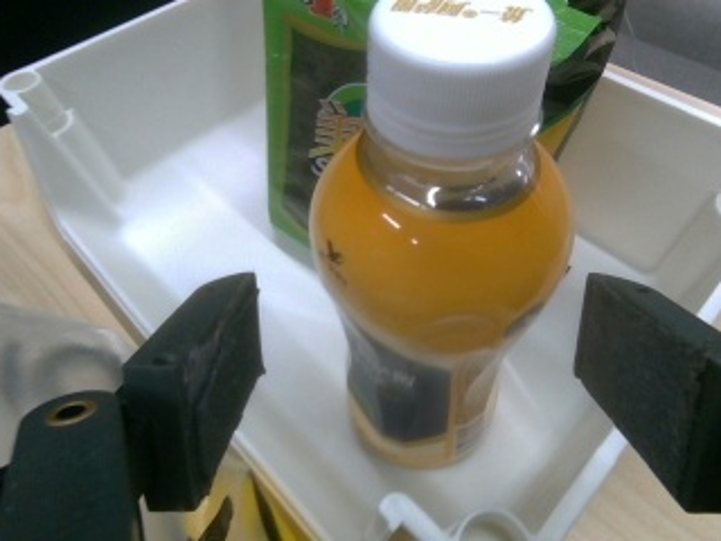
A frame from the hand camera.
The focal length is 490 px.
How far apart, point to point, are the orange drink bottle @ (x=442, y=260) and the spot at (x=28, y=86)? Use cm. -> 24.3
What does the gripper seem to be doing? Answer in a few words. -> Reaching to grasp the bottle
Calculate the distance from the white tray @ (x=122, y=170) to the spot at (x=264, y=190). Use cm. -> 8.5
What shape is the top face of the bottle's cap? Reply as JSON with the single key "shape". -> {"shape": "round"}
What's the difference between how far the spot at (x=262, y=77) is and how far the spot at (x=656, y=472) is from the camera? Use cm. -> 25.3
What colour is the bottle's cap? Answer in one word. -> White
